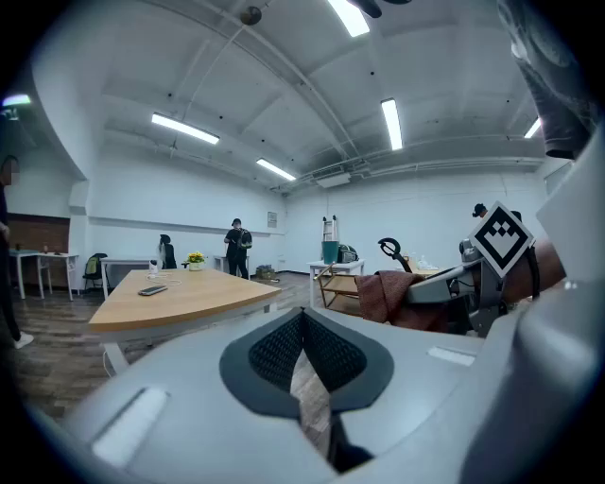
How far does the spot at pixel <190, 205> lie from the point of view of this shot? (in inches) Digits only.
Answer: 112.2
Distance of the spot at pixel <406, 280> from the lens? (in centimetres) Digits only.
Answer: 18.3
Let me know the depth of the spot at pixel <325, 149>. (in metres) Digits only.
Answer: 3.170
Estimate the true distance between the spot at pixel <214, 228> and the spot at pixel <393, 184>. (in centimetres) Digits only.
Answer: 490.3
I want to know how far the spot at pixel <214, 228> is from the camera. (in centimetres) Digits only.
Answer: 337.1
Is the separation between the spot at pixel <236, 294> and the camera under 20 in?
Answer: No
